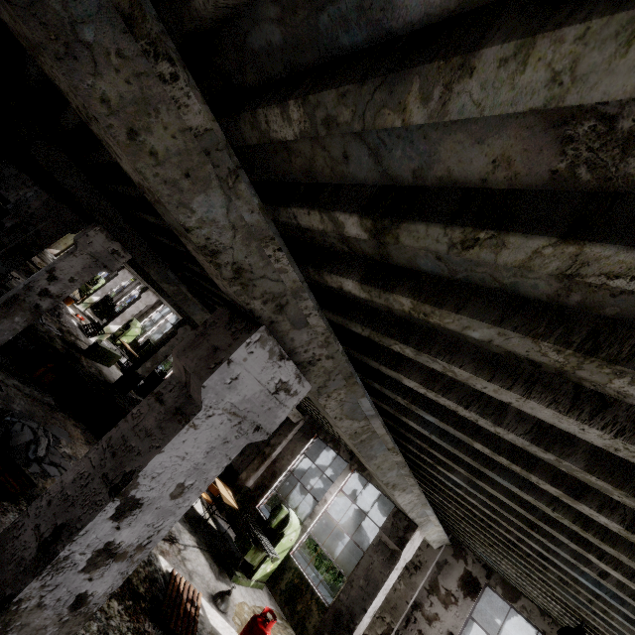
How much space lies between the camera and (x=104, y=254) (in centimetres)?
646

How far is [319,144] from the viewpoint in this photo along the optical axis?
5.31ft

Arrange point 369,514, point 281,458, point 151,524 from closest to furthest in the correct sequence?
point 151,524 → point 281,458 → point 369,514

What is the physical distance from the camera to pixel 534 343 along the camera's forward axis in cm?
135

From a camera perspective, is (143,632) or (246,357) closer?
(246,357)

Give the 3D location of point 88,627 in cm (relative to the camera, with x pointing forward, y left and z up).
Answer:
(424, 306, -414)

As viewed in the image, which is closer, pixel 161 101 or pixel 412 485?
pixel 161 101

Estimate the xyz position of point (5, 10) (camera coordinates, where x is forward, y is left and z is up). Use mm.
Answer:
(1169, 1149, 1131)

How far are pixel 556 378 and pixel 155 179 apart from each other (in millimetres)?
2260

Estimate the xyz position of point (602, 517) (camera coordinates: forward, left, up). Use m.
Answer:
(2.04, -1.83, -1.29)

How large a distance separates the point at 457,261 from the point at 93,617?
650cm

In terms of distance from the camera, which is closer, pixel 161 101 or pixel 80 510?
pixel 161 101

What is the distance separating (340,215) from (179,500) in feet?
6.86

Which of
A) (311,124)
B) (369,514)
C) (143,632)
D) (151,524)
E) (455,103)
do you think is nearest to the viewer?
(455,103)

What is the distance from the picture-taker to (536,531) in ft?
10.7

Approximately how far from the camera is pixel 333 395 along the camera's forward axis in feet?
9.95

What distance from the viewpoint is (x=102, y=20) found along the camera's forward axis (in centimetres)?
121

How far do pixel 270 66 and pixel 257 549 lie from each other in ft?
33.3

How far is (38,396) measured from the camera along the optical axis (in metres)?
8.05

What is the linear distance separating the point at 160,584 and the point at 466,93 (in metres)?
8.29

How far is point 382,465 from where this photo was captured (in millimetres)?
4289

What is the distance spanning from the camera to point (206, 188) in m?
1.66

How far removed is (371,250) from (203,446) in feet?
5.53
